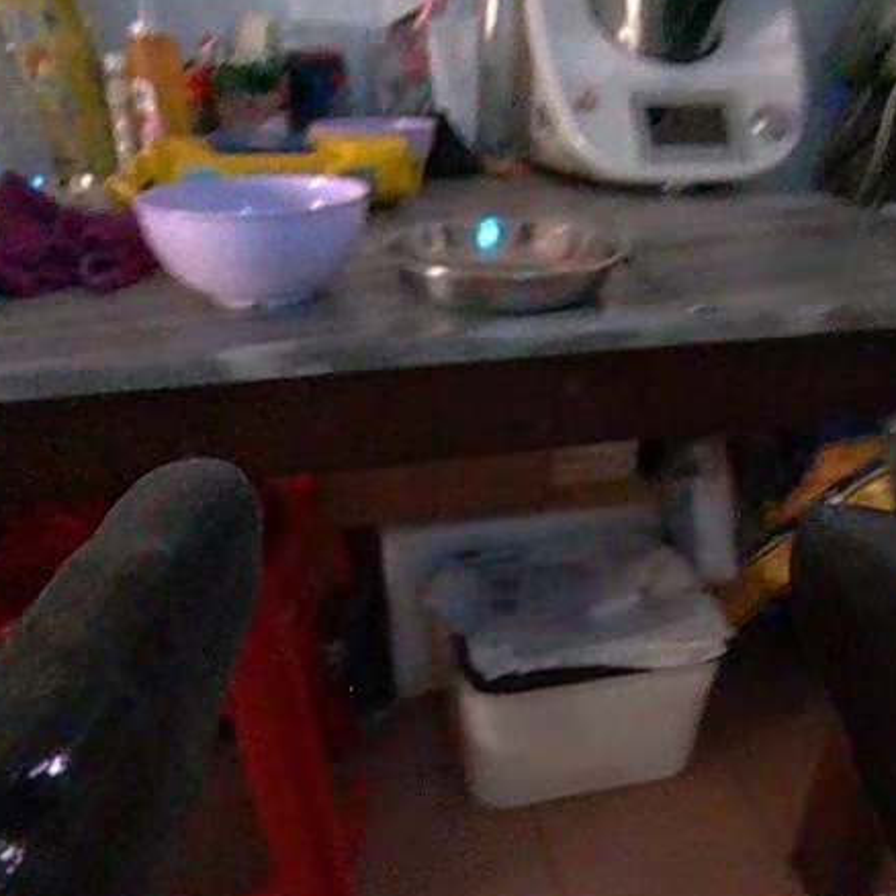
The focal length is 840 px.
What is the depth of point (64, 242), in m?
0.585
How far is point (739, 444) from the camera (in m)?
1.134
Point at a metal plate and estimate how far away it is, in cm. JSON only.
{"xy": [512, 254], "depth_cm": 59.2}
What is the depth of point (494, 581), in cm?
103.7
